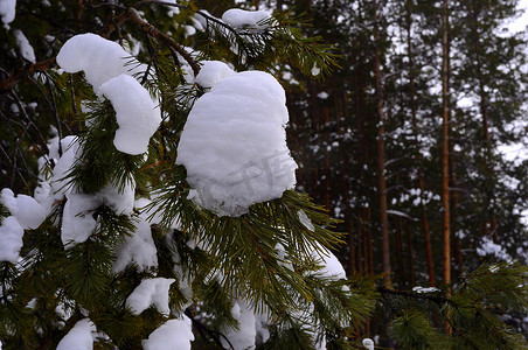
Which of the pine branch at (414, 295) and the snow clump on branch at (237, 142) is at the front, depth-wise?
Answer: snow clump on branch
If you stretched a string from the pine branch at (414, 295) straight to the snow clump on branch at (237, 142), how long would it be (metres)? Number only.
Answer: 0.95
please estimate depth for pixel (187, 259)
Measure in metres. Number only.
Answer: 1.33
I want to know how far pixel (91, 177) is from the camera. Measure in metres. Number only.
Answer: 1.13
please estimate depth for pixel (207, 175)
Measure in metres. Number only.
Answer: 0.85
